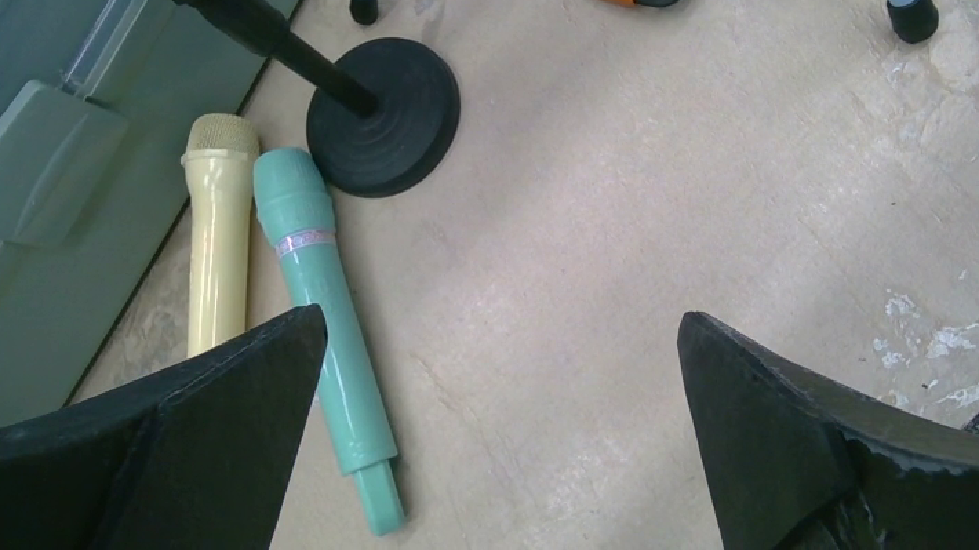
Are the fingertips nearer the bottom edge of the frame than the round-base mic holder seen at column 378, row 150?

Yes

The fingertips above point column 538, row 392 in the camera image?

Yes

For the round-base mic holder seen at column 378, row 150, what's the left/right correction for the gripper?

Left 8.9 centimetres

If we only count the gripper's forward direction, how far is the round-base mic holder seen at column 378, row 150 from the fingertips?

20.4 centimetres

